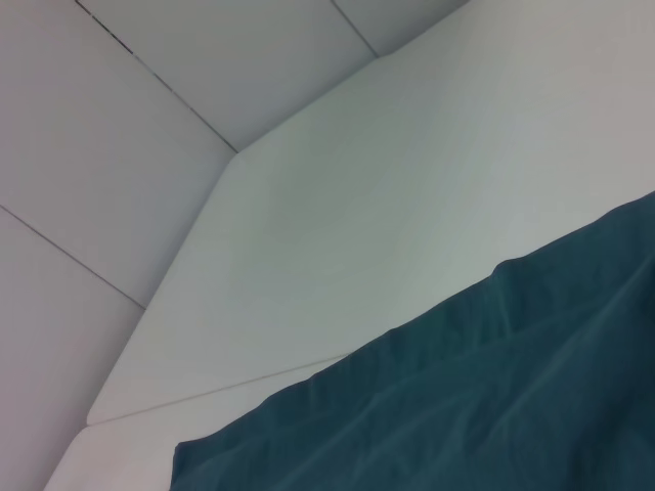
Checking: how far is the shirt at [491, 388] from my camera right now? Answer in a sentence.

The distance from the camera to the shirt at [491, 388] is 396 millimeters.

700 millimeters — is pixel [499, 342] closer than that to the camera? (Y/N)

Y

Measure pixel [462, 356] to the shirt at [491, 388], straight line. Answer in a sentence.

The distance of pixel [462, 356] from the shirt at [491, 388] is about 42 millimeters.

